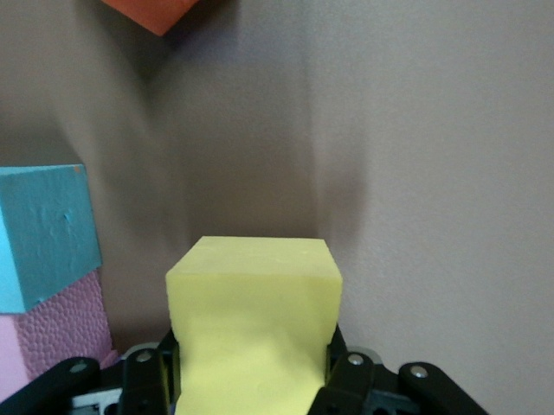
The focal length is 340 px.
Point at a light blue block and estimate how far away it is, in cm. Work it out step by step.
Pixel: (48, 242)
Endpoints: (50, 166), (50, 296)
Size in the image = 296 − 166 = 130 px
Actual size ≈ 6.4 cm
Distance from the camera = focal length × actual size ÷ size in the image = 340 × 6.4 ÷ 130 = 16.7 cm
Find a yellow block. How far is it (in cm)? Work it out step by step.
Pixel: (254, 302)
Endpoints: (171, 325), (334, 325)
Size in the image = 334 − 171 = 163 px
Actual size ≈ 6.0 cm
Distance from the camera = focal length × actual size ÷ size in the image = 340 × 6.0 ÷ 163 = 12.5 cm
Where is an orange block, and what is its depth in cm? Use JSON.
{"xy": [154, 15], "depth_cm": 15.1}
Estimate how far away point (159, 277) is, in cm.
20.3
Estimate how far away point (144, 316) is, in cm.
21.0
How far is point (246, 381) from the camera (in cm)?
12.5
